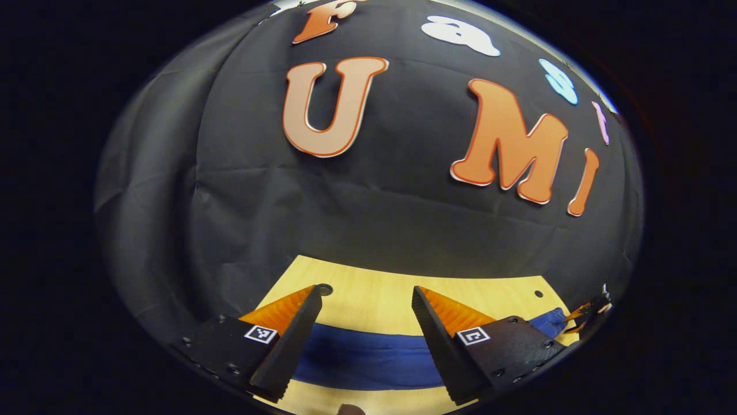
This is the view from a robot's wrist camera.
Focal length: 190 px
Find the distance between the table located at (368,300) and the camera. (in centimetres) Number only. 49.4
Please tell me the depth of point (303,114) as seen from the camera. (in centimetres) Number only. 38.8
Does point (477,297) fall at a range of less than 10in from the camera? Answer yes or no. No
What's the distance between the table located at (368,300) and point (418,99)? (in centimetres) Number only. 61.5
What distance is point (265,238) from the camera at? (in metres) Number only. 0.599
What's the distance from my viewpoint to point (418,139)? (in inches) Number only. 15.0
